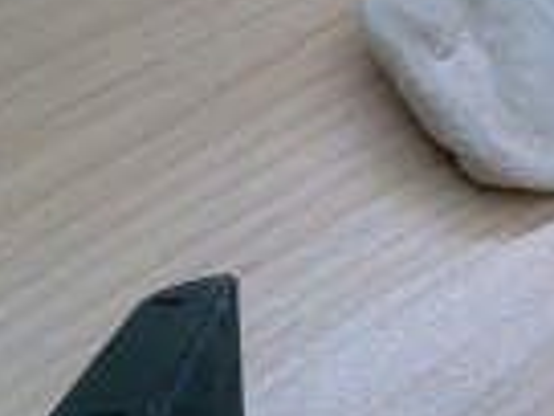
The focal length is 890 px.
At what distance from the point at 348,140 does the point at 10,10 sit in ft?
0.310

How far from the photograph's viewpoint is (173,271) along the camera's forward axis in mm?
179

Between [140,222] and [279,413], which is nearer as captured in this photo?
[279,413]

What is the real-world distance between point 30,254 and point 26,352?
0.023m

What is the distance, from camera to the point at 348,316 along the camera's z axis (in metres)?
0.170

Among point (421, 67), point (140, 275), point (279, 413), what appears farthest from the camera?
point (421, 67)

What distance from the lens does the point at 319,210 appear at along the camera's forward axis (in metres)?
0.188

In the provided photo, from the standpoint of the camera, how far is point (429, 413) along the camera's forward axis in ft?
0.508

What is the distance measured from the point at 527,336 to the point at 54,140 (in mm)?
111

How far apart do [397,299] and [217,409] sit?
8.6 centimetres

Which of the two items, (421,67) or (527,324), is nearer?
(527,324)

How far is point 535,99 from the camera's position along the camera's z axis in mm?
207

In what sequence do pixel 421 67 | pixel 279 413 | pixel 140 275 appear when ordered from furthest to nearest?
pixel 421 67 > pixel 140 275 > pixel 279 413

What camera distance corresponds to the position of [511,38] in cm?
22.2

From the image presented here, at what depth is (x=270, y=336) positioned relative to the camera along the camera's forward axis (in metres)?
0.168

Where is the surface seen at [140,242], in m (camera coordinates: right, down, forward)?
(-0.027, 0.007, 0.184)

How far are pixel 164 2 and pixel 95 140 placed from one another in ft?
0.166

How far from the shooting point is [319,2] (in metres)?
0.234

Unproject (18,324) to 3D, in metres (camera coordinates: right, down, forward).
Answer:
(-0.048, 0.022, 0.172)

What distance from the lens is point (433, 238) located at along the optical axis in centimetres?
18.2

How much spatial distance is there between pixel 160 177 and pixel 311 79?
0.148ft

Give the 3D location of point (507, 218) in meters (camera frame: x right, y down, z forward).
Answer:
(0.049, 0.002, 0.184)
